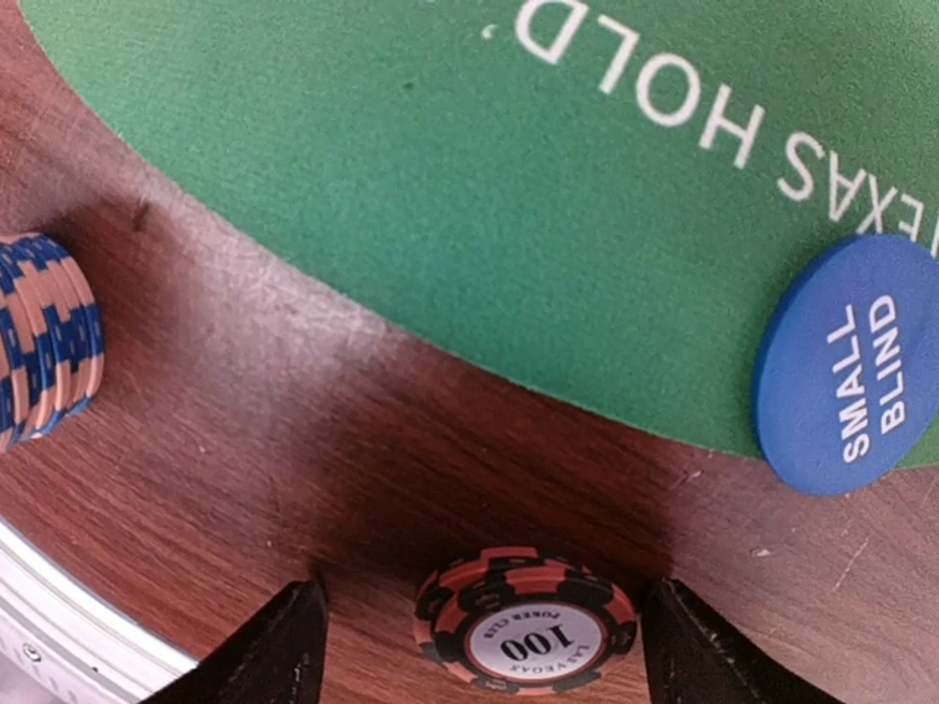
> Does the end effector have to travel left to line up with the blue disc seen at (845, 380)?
No
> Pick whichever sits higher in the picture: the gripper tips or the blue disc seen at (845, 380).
The blue disc seen at (845, 380)
